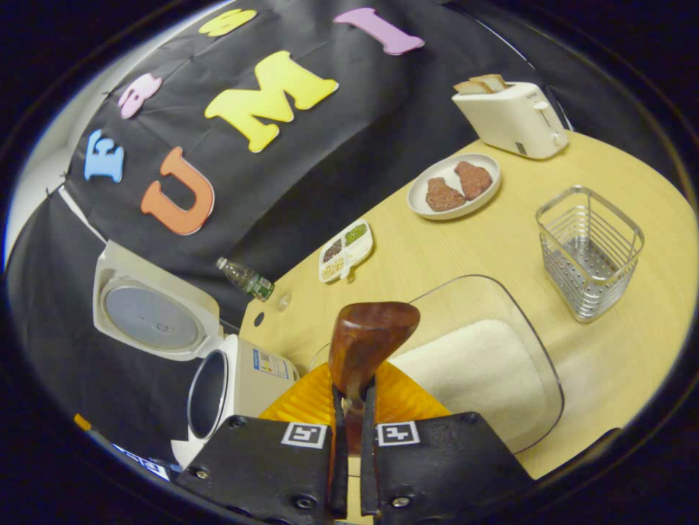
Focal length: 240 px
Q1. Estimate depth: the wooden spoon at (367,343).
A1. ~3.0 in

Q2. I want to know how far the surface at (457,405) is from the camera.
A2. ~6.7 in

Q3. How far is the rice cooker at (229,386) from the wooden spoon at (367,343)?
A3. ~9.1 in

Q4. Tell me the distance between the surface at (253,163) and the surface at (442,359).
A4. ~29.1 in

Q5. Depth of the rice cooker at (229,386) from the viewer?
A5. ~8.2 in

